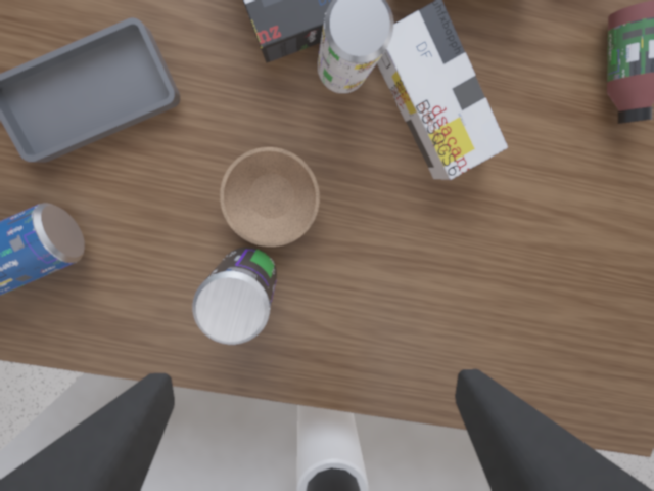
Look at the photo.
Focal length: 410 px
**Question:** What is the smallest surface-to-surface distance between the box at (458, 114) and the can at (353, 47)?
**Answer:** 0.008 metres

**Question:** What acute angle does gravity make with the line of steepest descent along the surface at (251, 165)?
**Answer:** 42 degrees

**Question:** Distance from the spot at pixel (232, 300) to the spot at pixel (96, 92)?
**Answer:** 0.267 metres

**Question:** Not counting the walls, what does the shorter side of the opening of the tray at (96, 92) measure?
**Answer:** 0.075 metres

